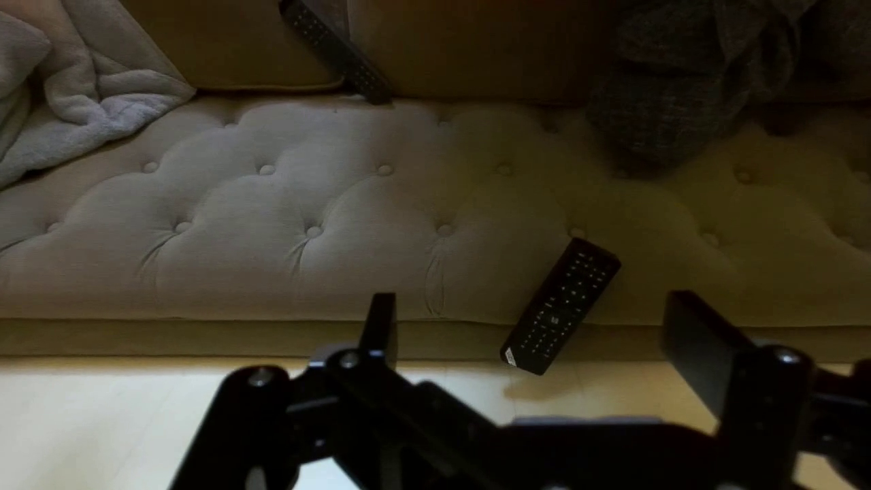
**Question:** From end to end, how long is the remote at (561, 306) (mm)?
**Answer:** 161 mm.

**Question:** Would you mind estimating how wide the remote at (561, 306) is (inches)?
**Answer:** 2.3 in.

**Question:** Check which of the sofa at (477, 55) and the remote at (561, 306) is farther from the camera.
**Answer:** The sofa.

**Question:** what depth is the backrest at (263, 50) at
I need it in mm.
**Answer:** 708 mm.

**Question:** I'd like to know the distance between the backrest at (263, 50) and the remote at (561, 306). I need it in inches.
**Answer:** 21.3 in.

